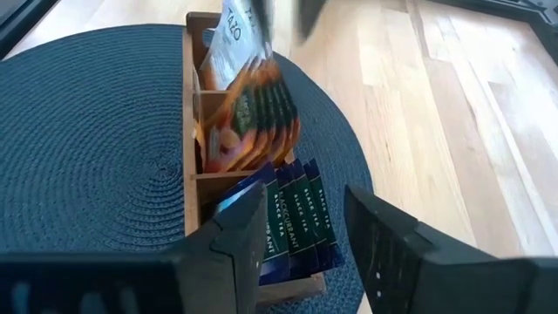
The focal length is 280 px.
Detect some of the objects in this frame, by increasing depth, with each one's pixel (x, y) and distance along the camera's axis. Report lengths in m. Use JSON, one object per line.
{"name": "dark blue tea packet", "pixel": [275, 266], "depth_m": 0.154}
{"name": "dark blue tea packet", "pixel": [302, 254], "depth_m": 0.160}
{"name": "dark blue tea packet", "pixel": [306, 197], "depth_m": 0.172}
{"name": "dark blue tea packet", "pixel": [311, 168], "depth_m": 0.180}
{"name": "orange tea packet", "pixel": [228, 142], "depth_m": 0.203}
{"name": "wooden tea box", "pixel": [199, 104], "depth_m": 0.218}
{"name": "round blue woven placemat", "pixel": [91, 126], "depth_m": 0.253}

